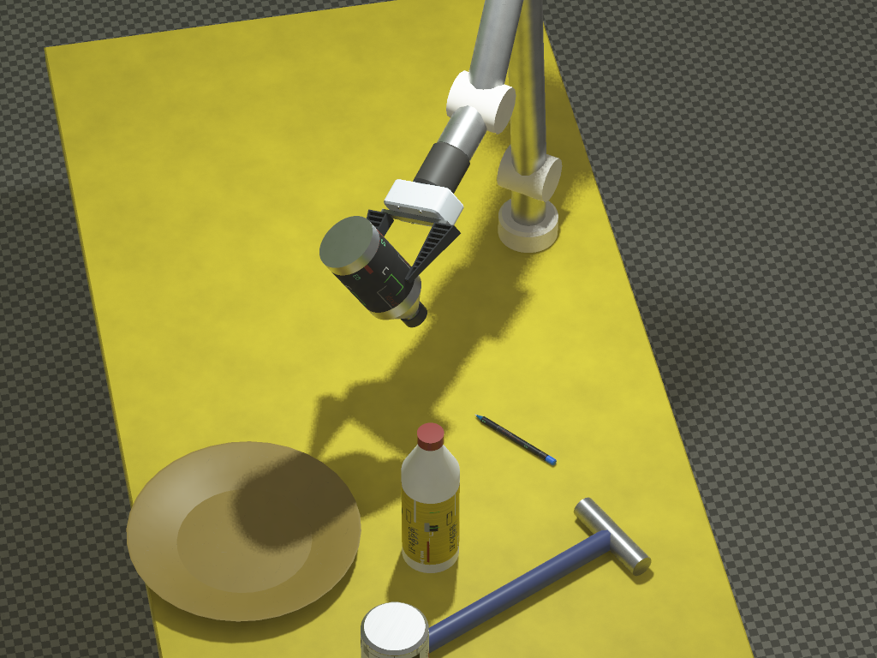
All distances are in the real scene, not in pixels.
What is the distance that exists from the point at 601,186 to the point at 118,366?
153.6 centimetres

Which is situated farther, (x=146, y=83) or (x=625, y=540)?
(x=146, y=83)

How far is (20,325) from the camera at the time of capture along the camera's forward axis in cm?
552.2

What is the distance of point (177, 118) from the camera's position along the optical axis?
4.649 metres

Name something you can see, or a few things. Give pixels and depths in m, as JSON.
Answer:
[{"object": "plate", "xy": [243, 531], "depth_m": 4.175}, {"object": "pen", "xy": [516, 439], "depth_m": 4.267}]

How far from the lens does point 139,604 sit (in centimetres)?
515.2

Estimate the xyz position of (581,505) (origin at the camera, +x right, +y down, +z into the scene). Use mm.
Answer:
(164, 202, 4175)

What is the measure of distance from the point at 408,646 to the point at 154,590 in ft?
1.090

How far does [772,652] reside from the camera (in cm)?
509.5

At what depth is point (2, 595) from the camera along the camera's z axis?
16.938 feet

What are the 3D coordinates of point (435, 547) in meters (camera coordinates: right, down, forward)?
(-0.003, 0.246, 4.107)

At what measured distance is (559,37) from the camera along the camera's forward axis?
5.965m

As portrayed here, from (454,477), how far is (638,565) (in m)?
0.244

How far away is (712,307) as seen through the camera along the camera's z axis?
5.550 meters

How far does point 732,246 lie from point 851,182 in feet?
0.785

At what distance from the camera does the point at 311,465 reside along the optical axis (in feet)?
13.851

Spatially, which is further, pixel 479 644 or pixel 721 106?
pixel 721 106

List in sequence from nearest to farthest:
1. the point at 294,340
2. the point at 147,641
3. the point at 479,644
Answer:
1. the point at 479,644
2. the point at 294,340
3. the point at 147,641
